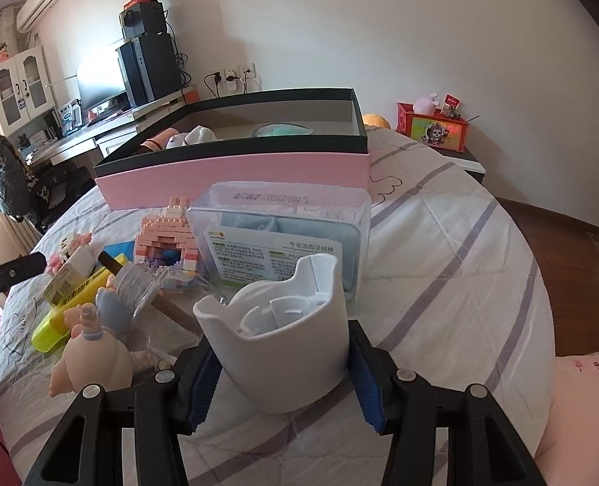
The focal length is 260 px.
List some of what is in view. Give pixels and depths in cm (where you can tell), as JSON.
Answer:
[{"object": "white holder", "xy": [283, 343], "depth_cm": 7.7}, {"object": "pink brick house", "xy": [169, 233], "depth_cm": 14.6}, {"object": "clear bottle", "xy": [139, 283]}, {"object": "clear plastic case", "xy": [288, 233]}, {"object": "pink box", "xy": [237, 173], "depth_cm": 20.2}, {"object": "pig doll", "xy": [92, 356], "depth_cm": 8.0}]

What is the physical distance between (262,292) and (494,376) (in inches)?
4.88

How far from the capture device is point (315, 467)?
0.076m

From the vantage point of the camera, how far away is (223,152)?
0.192m

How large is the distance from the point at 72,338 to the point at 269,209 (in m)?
0.117

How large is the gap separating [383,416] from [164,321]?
0.109 m

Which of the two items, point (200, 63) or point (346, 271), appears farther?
point (200, 63)

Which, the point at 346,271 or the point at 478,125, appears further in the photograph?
the point at 478,125

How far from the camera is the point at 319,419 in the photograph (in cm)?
9.3

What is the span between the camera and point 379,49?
985 mm

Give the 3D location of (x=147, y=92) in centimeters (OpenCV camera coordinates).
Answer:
(-71.5, -74.9, 96.3)

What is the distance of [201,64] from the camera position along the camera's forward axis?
1.134 m

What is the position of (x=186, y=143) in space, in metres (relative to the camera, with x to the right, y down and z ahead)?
(-0.115, -0.105, 0.239)

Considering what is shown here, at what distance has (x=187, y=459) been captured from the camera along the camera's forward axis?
77mm

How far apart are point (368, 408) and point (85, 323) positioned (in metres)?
0.122

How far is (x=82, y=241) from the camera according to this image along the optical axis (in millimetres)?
177

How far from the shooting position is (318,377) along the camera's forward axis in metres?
0.087

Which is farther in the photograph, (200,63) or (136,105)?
(200,63)
